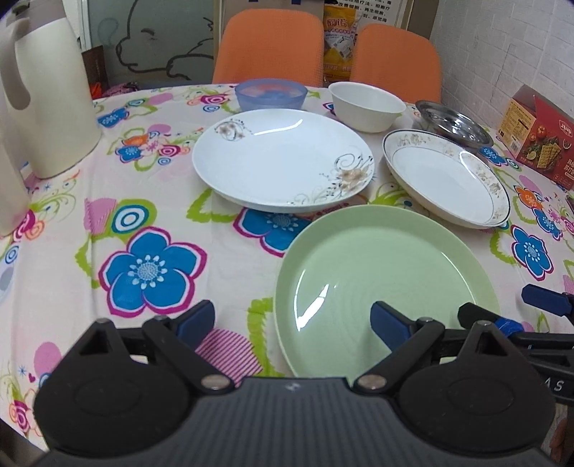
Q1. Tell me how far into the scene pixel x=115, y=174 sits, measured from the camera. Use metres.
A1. It's about 0.247 metres away.

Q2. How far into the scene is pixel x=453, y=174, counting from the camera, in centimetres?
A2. Approximately 30.9 centimetres.

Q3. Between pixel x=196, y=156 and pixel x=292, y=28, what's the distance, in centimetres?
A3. Straight line: 74.0 centimetres.

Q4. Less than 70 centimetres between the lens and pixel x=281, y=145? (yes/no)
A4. yes

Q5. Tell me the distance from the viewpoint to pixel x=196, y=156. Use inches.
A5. It's about 9.0 inches away.

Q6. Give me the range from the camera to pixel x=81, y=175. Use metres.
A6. Maybe 0.243 metres.

